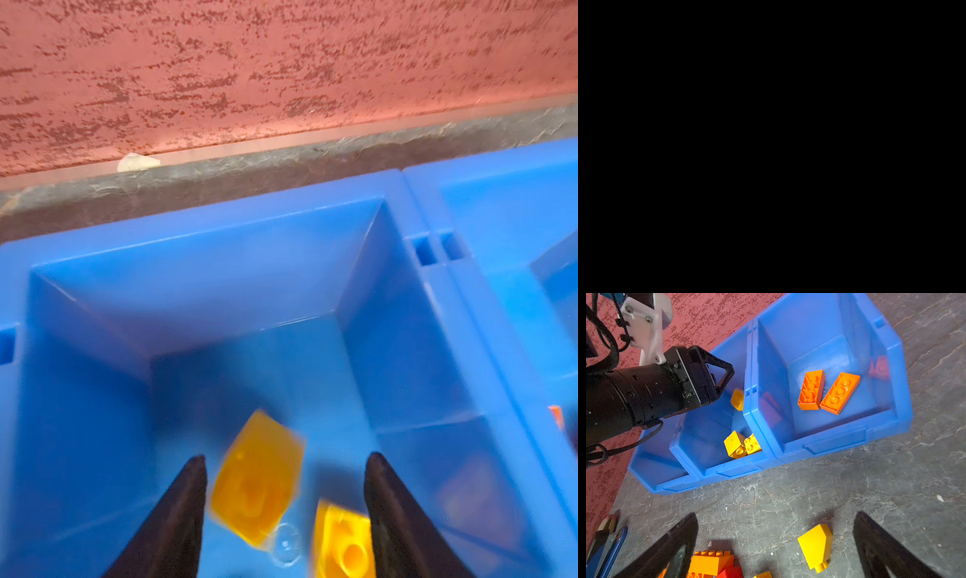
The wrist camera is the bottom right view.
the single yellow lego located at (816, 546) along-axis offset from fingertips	4 centimetres.
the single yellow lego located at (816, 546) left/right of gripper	Right.
